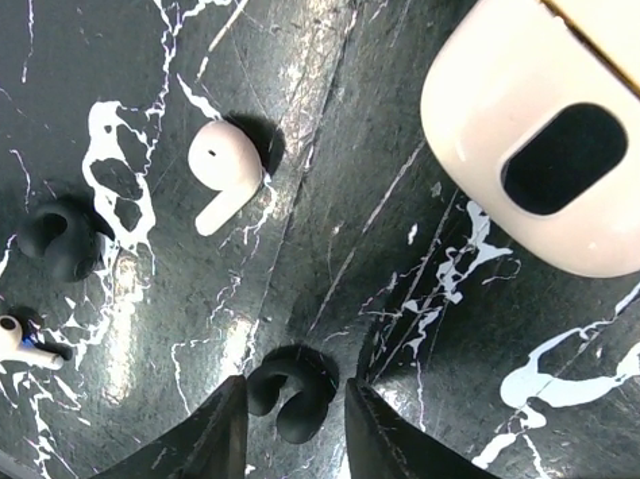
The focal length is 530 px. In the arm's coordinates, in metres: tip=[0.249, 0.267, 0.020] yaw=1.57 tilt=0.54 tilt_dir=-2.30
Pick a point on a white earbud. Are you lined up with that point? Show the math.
White earbud: at (222, 154)
Where the gripper would land: (300, 372)
Error right in the picture ≈ -0.014 m
Error up in the picture ≈ 0.064 m
Picture right, in the arm's axes = (cos(yaw), sin(yaw)) = (cos(1.57), sin(1.57)) = (0.001, 1.000)
Picture up, in the arm's axes = (-sin(yaw), cos(yaw)) = (-1.000, 0.001)
Move = error right * picture right + error up * picture up = -0.014 * (0.001, 1.000) + 0.064 * (-1.000, 0.001) = (-0.064, -0.014) m
New position = tip + move = (0.249, 0.267) + (-0.064, -0.014) = (0.185, 0.253) m
Distance to move = sqrt((-0.064)^2 + (-0.014)^2) = 0.066 m
Lined up (within 0.02 m)? 0.066 >= 0.02, so no
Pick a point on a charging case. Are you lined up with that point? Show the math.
Charging case: at (573, 101)
Where the gripper would land: (300, 372)
Error right in the picture ≈ 0.055 m
Error up in the picture ≈ 0.080 m
Picture right, in the arm's axes = (cos(yaw), sin(yaw)) = (cos(1.57), sin(1.57)) = (0.001, 1.000)
Picture up, in the arm's axes = (-sin(yaw), cos(yaw)) = (-1.000, 0.001)
Move = error right * picture right + error up * picture up = 0.055 * (0.001, 1.000) + 0.080 * (-1.000, 0.001) = (-0.080, 0.055) m
New position = tip + move = (0.249, 0.267) + (-0.080, 0.055) = (0.169, 0.322) m
Distance to move = sqrt((-0.080)^2 + 0.055^2) = 0.097 m
Lined up (within 0.02 m)? 0.097 >= 0.02, so no
